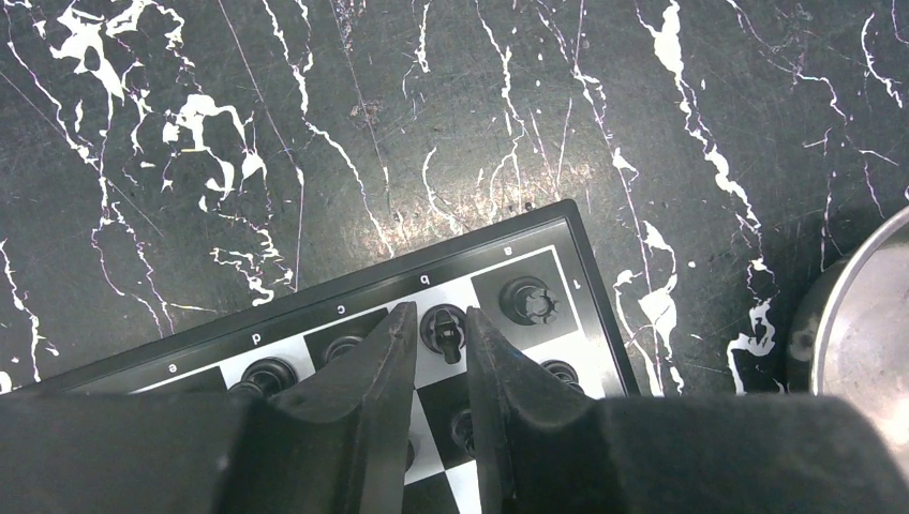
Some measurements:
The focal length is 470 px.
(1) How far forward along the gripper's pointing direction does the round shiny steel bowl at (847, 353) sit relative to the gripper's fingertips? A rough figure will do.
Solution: 1 centimetre
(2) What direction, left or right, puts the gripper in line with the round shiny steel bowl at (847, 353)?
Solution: Right
